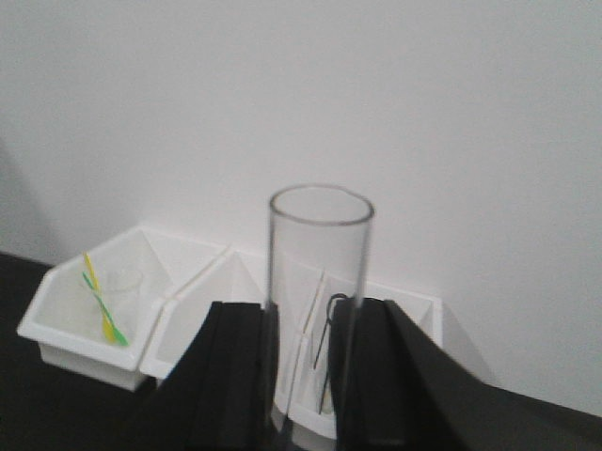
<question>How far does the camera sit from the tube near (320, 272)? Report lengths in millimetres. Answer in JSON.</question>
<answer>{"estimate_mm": 110}</answer>
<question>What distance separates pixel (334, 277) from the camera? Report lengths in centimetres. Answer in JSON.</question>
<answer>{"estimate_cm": 11.1}</answer>
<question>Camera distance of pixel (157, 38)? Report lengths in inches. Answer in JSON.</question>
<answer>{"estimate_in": 25.2}</answer>
